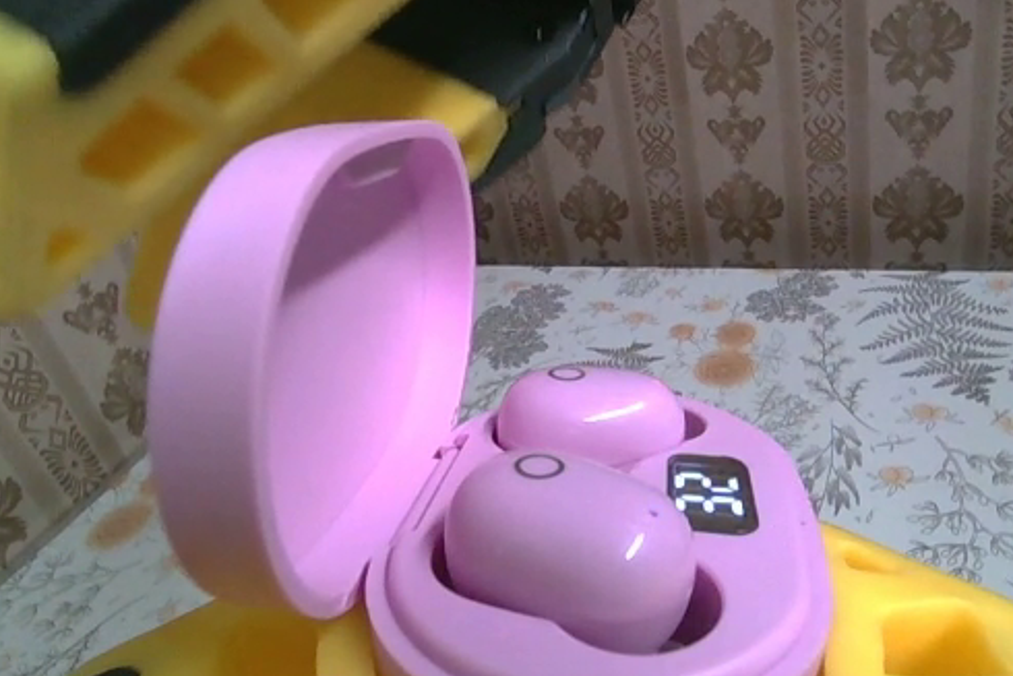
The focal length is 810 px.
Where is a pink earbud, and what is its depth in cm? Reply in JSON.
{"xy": [557, 536], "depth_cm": 6.1}
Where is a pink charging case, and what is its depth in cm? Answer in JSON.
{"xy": [313, 457], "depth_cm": 7.4}
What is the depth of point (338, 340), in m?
0.081
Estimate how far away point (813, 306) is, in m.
0.592
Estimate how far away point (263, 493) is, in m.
0.051
